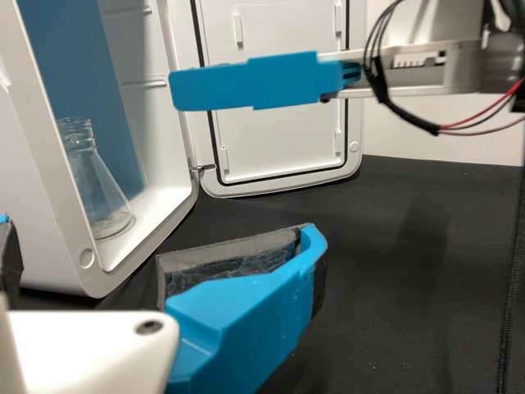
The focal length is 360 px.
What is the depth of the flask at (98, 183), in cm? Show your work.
Actual size ≈ 13.7 cm
Edges: (76, 119), (115, 233)
Size in pixels = √((115 - 76)² + (233 - 119)²) = 120 px
Distance = focal length × actual size / size in pixels = 360 × 13.7 / 120 = 41.1 cm
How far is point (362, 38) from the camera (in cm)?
52.9
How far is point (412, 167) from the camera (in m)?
0.631
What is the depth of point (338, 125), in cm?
56.8
